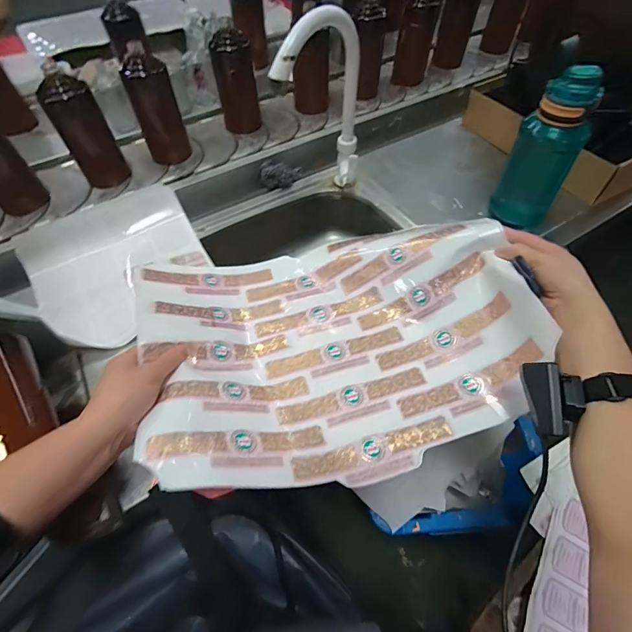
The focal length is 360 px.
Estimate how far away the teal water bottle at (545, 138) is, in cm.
57.4
